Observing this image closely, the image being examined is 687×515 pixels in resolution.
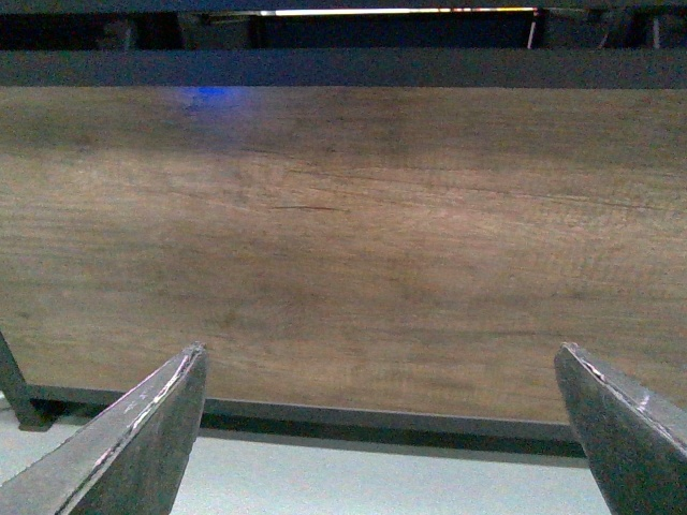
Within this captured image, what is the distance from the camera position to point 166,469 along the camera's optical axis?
8.2 centimetres

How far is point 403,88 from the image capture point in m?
0.36

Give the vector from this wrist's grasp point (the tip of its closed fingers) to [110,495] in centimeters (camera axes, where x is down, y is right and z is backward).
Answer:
(1.4, -4.4, 3.5)

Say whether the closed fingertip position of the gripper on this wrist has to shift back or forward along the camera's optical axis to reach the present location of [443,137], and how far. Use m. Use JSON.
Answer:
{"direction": "forward", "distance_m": 0.284}

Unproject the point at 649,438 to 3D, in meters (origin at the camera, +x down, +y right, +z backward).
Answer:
(0.030, 0.053, -0.073)

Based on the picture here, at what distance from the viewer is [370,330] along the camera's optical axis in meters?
0.51

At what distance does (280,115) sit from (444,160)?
15.6 centimetres

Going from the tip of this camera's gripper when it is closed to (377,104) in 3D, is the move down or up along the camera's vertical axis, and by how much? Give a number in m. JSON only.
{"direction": "up", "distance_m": 0.162}

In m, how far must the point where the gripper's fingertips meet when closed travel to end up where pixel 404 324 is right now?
0.40

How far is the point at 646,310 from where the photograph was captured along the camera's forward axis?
17.87 inches

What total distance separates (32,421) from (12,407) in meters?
0.03

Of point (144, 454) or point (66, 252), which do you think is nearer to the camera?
point (144, 454)

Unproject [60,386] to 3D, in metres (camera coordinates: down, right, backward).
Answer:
(0.179, -0.409, -0.611)

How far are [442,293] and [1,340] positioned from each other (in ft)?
1.91

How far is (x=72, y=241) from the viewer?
1.572ft

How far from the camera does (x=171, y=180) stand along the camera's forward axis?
0.43 m

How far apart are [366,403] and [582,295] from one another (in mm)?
300

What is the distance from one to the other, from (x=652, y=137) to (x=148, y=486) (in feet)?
1.46

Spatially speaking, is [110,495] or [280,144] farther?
[280,144]

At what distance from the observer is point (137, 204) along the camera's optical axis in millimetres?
449

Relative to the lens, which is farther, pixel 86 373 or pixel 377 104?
pixel 86 373

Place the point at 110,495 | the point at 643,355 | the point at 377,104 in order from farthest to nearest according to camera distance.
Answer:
the point at 643,355 > the point at 377,104 > the point at 110,495

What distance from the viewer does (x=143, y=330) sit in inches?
21.24

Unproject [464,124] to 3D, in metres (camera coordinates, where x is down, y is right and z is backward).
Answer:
(-0.122, 0.107, -0.377)

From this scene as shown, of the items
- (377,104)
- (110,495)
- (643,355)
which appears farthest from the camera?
(643,355)

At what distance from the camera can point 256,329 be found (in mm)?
525

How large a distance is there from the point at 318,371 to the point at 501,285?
255 mm
